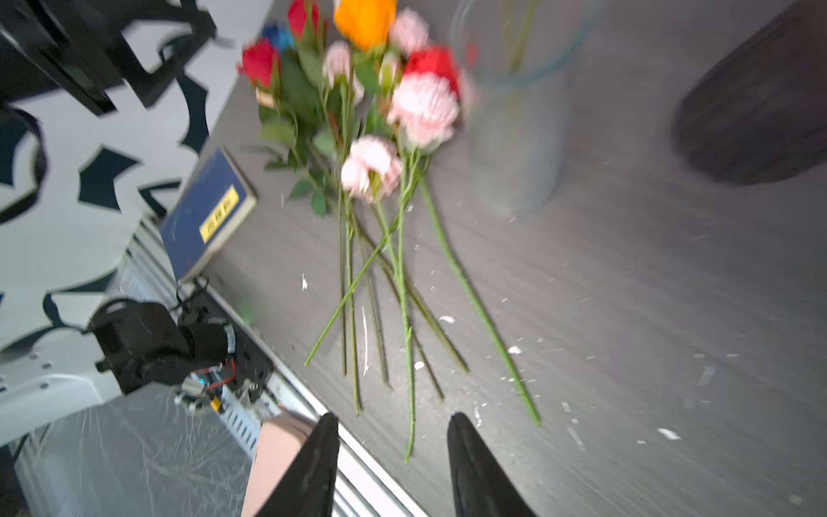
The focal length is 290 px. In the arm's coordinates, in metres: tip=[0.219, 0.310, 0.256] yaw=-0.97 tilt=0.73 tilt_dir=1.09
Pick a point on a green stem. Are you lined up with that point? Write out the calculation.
Green stem: pixel (426, 194)
Spot straight below the gripper: (479, 346)
Gap right in the picture ≈ -0.051 m
Gap up in the picture ≈ 0.167 m
Picture right, in the arm's axes = (cos(yaw), sin(yaw)) = (cos(-0.97), sin(-0.97)) = (0.565, -0.825)
Picture up, in the arm's axes = (-sin(yaw), cos(yaw)) = (0.825, 0.565)
Move = gap right × picture right + gap up × picture up = -0.051 × (0.565, -0.825) + 0.167 × (0.825, 0.565) = (0.109, 0.136) m
Goal = tip + move = (0.219, 0.310) + (0.109, 0.136) = (0.328, 0.446) m
Distance to move = √(0.109² + 0.136²) = 0.174 m
Lined up (within 0.02 m)? 0.174 ≥ 0.02, so no
